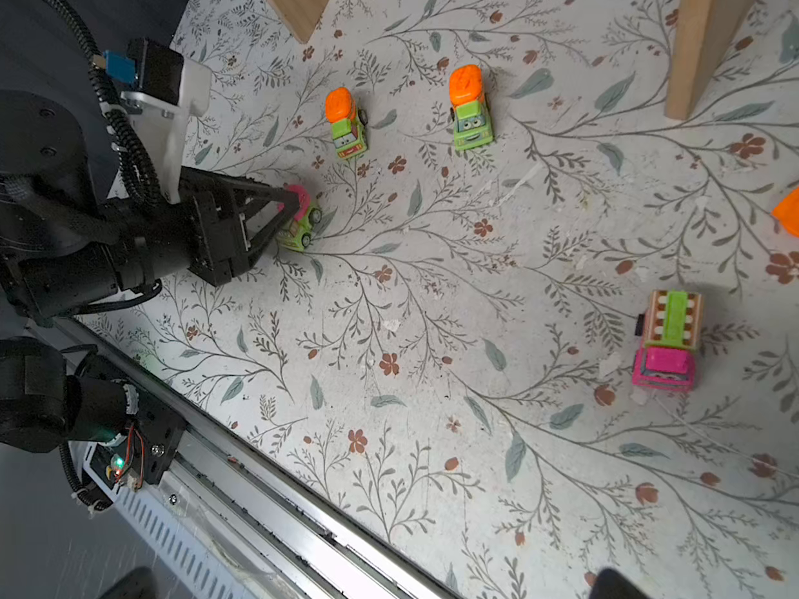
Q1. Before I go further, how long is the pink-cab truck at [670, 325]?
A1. Maybe 5 cm.

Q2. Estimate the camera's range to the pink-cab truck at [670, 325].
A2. It's about 24 cm away.

